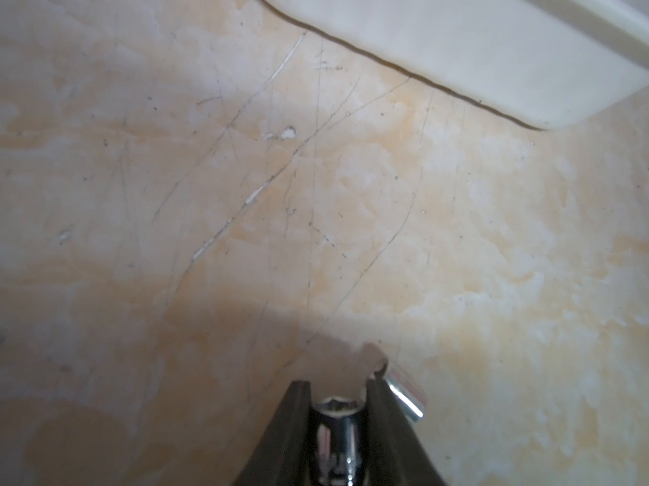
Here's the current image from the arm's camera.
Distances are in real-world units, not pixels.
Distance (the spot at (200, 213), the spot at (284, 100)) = 0.063 metres.
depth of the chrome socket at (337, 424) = 0.076 metres.
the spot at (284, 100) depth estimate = 0.128 metres.
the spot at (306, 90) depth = 0.132 metres.
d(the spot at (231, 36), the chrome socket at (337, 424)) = 0.155 metres.
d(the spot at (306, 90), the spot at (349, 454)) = 0.137 metres.
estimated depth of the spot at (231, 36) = 0.130 metres.
